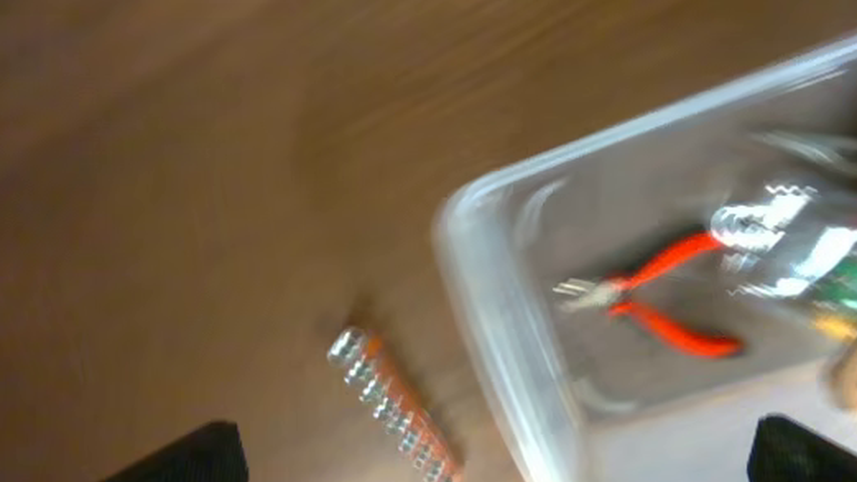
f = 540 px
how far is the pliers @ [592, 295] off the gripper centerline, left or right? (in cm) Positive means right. 5.4
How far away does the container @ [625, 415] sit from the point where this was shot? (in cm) 32.9
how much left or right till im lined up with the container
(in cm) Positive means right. 7.7
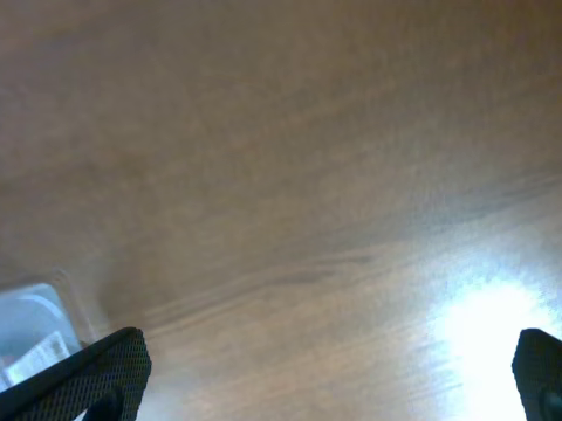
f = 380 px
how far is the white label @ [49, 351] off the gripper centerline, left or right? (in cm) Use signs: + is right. -25.3
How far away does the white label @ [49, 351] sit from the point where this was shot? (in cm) 33.8
